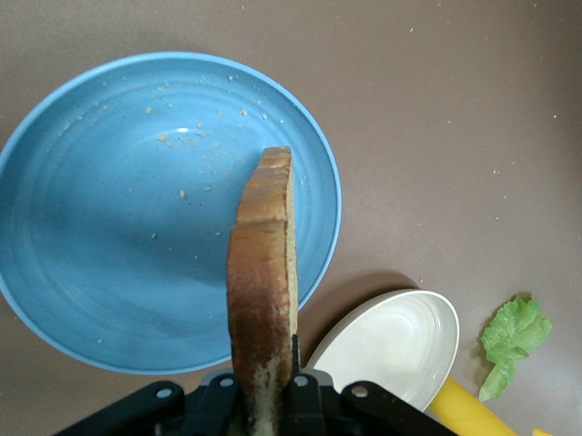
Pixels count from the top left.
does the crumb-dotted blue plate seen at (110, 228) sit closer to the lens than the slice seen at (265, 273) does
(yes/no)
no
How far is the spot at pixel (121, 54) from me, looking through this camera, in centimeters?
approx. 19 cm
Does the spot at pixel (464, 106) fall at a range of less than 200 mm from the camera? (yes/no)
no
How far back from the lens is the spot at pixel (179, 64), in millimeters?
approx. 186 mm
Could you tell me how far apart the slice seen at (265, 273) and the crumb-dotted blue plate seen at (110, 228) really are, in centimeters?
approx. 15 cm
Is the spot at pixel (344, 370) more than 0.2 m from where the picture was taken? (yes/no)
yes
